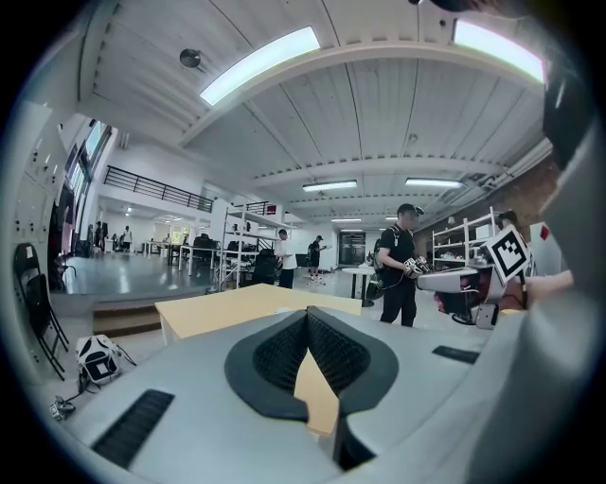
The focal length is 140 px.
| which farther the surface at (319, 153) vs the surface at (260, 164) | the surface at (260, 164) |
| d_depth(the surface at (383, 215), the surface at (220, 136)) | 3.4 m |
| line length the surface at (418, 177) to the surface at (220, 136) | 3.9 m |
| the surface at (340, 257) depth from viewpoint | 5.7 m |
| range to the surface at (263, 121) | 1.6 m |
